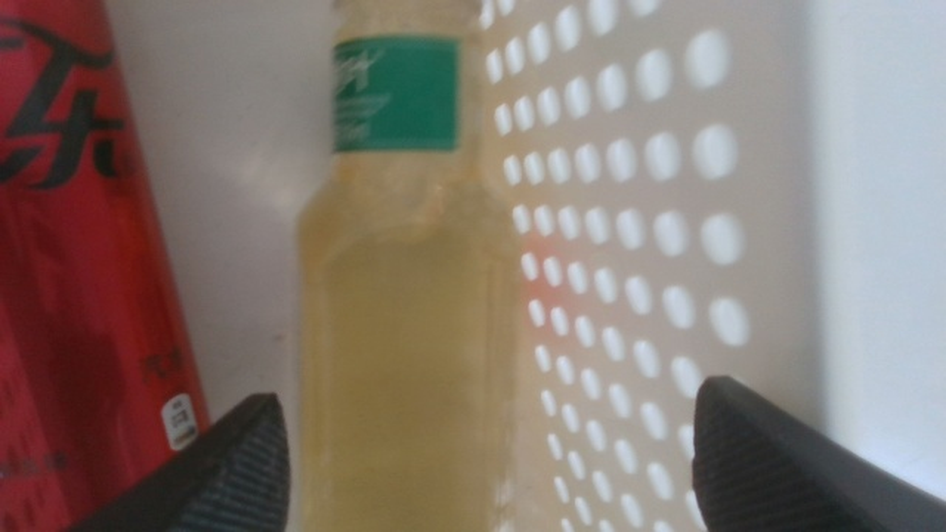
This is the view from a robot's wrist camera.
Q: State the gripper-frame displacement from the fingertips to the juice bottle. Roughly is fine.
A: Move the gripper 2 cm left, 1 cm up and 3 cm forward.
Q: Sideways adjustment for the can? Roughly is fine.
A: Close to 9 cm left.
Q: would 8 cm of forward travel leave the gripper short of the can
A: No
